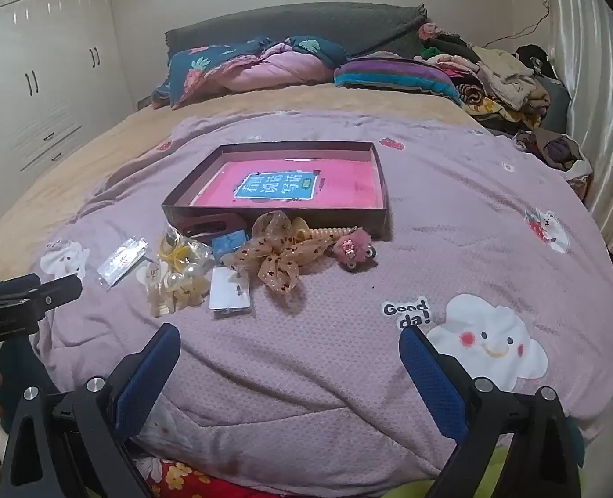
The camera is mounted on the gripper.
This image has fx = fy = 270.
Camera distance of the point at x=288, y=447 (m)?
About 0.185 meters
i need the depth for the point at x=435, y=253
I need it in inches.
About 11.4 inches
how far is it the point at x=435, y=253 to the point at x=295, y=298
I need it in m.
About 0.170 meters
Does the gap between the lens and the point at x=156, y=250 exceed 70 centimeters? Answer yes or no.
No
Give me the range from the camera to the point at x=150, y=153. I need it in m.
About 0.555 meters
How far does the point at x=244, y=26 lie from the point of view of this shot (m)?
About 1.575 meters
